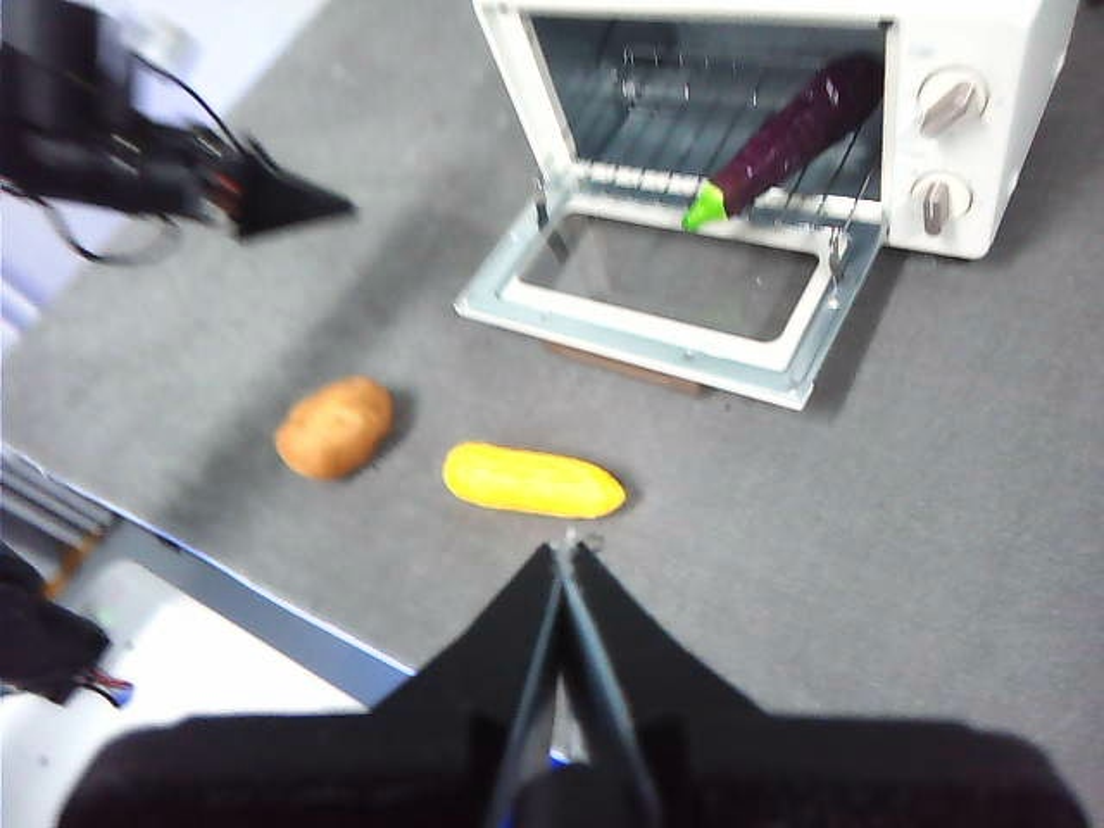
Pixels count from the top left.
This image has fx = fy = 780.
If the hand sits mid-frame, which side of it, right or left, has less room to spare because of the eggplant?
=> right
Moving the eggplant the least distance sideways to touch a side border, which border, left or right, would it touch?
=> right
